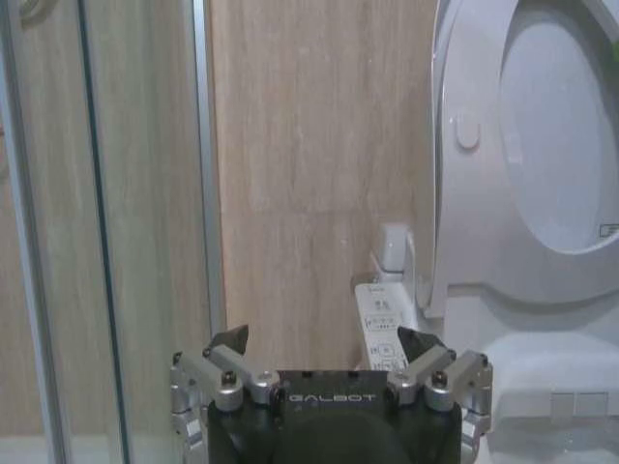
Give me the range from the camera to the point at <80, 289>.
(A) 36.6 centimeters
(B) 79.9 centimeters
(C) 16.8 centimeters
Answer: (B) 79.9 centimeters
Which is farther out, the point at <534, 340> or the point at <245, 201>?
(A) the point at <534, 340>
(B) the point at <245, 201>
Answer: (B) the point at <245, 201>
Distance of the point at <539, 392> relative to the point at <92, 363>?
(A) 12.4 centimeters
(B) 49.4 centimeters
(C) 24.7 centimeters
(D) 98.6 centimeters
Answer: (D) 98.6 centimeters
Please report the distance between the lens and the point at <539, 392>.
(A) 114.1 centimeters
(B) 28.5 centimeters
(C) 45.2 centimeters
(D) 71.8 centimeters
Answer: (C) 45.2 centimeters
